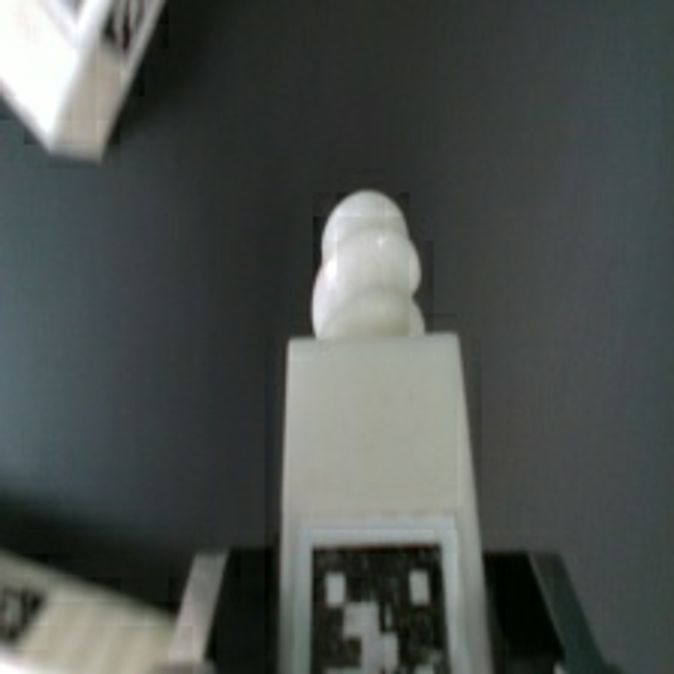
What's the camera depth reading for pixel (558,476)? ~6.8 inches.
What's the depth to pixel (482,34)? ~6.3 inches.
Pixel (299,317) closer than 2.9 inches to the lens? No.
